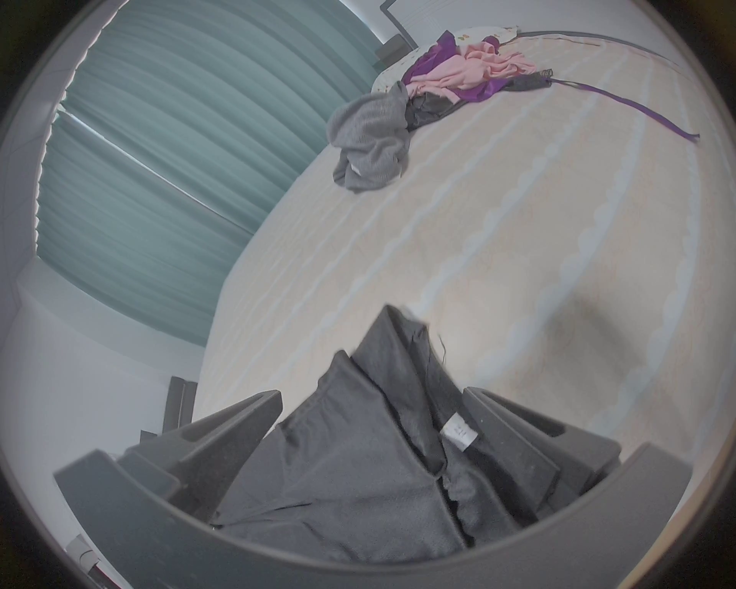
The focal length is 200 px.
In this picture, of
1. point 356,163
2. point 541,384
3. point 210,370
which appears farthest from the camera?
point 210,370

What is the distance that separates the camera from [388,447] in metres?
0.12

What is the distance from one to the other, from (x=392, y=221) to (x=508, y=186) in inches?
5.31

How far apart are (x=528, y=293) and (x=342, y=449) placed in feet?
0.61

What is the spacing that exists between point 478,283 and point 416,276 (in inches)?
2.28

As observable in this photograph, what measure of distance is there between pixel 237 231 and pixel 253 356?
146.2 centimetres

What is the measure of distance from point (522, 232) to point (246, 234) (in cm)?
176.3

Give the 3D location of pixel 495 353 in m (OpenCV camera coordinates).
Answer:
(0.082, 0.038, 0.111)

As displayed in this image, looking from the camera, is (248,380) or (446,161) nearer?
(446,161)

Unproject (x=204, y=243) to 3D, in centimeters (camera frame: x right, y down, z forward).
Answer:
(-136.5, -42.4, 133.2)

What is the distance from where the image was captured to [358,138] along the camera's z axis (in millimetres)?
256

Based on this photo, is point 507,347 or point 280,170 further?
point 280,170

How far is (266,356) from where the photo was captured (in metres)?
0.31

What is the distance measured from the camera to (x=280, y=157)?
114.2cm

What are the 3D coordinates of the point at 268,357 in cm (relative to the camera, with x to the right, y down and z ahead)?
(-16.8, 10.6, 30.3)

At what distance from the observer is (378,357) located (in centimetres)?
15.6

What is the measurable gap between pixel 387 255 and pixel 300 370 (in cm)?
17.4

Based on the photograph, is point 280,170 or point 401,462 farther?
point 280,170

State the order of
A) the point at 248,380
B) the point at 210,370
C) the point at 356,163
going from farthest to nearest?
1. the point at 210,370
2. the point at 248,380
3. the point at 356,163

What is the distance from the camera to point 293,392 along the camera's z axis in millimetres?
224

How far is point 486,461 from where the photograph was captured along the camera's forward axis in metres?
0.08

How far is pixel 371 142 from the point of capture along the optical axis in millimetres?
249

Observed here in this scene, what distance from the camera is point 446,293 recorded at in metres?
0.15
